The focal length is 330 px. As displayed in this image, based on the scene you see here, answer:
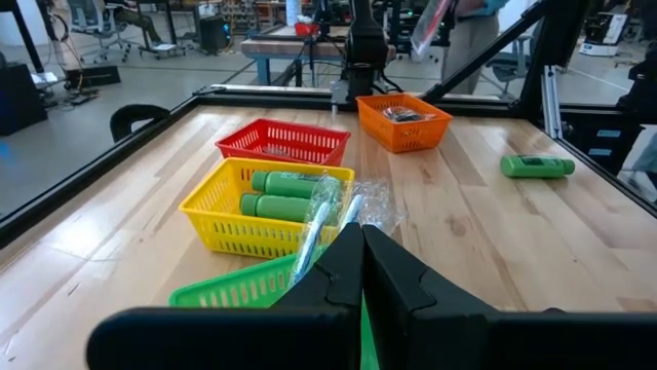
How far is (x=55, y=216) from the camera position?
0.446m

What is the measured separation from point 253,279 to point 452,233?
0.873 ft

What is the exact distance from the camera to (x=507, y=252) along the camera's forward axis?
393 millimetres

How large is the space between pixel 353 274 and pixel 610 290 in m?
0.404

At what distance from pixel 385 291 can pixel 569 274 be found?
0.389m

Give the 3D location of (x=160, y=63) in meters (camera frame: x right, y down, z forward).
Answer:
(-2.027, -1.490, 3.934)

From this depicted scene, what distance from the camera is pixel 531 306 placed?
1.058 ft

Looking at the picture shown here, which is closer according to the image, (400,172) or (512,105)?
(400,172)

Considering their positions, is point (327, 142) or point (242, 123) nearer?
point (327, 142)

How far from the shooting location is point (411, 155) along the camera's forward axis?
637mm

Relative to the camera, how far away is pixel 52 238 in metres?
0.403

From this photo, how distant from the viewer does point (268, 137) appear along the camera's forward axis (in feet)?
1.977

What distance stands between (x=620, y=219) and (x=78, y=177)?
0.792 meters

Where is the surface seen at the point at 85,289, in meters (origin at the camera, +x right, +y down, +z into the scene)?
(-0.250, 0.103, 0.336)

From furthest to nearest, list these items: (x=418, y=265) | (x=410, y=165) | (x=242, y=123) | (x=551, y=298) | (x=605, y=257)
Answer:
(x=242, y=123)
(x=410, y=165)
(x=605, y=257)
(x=551, y=298)
(x=418, y=265)

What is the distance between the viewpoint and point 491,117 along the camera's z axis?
857 mm

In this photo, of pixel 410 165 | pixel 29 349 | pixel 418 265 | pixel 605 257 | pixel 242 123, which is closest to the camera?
pixel 418 265

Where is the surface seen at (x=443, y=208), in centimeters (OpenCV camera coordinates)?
(16.3, 2.9, 47.8)

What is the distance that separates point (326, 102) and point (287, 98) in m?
0.118

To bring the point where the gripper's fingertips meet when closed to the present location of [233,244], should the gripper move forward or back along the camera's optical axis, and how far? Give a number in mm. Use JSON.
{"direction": "forward", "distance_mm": 264}

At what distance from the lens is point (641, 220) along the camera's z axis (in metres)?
0.453

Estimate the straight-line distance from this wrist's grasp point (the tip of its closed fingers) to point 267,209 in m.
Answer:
0.282

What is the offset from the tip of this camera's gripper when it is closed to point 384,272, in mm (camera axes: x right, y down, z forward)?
(2, 0, -36)

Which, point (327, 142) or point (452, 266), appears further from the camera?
point (327, 142)

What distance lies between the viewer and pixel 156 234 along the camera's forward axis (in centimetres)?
41.5

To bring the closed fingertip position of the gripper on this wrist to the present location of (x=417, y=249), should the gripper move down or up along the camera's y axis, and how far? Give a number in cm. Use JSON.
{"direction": "down", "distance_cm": 5.4}

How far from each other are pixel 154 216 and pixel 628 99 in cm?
110.7
